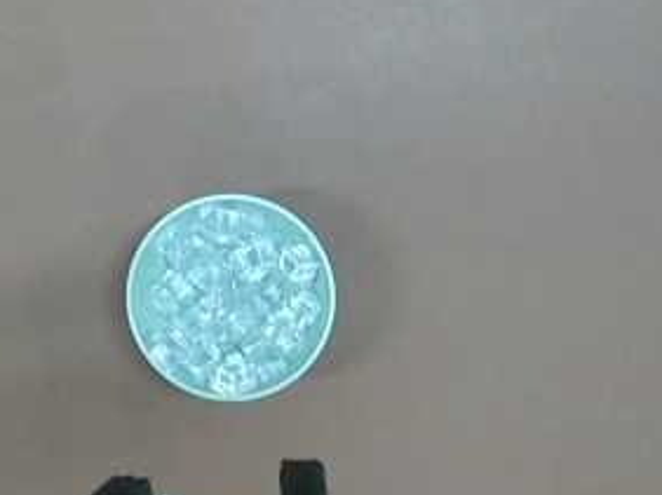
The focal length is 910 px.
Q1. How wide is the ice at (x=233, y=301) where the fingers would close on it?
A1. 11.2cm.

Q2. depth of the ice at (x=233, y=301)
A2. 60.3cm.

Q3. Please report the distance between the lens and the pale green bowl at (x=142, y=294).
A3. 59.9cm.

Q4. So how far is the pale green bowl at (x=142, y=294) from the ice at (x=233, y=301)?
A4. 6.0cm.

